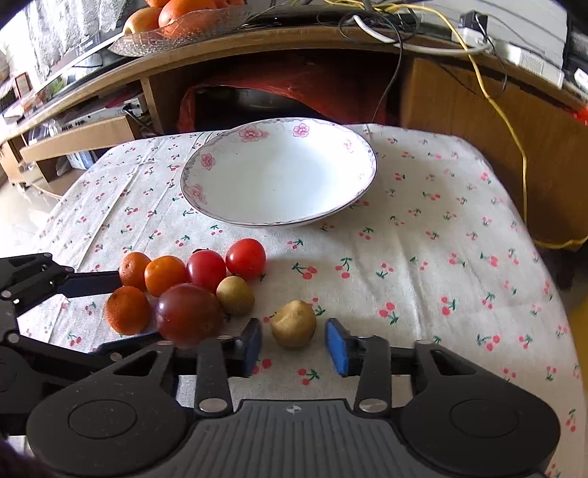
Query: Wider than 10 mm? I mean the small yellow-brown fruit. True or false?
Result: true
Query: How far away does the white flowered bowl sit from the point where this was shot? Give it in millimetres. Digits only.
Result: 271
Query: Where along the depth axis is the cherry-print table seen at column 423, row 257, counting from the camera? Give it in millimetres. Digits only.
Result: 197
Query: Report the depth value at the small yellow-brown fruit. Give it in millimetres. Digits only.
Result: 152
